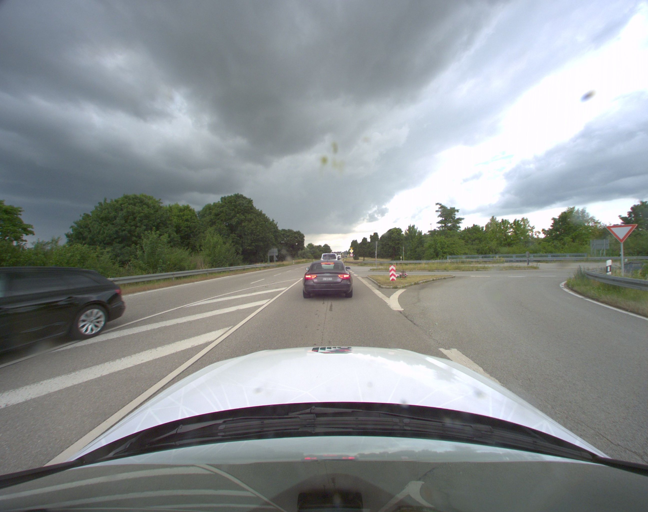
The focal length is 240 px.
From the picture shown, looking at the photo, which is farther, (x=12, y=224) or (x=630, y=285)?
(x=12, y=224)

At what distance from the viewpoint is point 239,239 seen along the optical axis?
36697mm

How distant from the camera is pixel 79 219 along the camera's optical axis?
27907 millimetres

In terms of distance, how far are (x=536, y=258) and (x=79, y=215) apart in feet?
184

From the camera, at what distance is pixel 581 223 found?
3906 centimetres

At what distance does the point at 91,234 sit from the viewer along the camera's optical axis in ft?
88.2

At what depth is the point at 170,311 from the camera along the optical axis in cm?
713

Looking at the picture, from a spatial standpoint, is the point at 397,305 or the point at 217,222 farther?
the point at 217,222

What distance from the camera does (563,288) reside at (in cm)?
1094

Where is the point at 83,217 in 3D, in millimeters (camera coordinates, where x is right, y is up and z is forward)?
(-28532, 4218, 28195)

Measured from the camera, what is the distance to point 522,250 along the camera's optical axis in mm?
37865

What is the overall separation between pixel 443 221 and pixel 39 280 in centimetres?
4349

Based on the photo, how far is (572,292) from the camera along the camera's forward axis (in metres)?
9.85

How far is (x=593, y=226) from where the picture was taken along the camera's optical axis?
141ft

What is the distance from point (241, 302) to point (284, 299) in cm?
146

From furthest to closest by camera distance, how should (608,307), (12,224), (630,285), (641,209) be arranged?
(641,209) > (12,224) > (630,285) > (608,307)

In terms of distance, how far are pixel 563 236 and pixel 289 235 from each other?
58.9m

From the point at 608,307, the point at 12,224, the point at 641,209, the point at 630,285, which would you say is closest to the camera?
the point at 608,307

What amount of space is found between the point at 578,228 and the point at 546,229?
5.22 meters

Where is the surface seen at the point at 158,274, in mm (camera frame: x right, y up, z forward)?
(-9471, -1090, 13497)

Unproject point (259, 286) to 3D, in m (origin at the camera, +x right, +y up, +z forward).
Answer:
(-3.69, -1.69, 12.87)

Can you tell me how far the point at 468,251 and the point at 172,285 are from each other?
1450 inches

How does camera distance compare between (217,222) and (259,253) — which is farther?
(259,253)
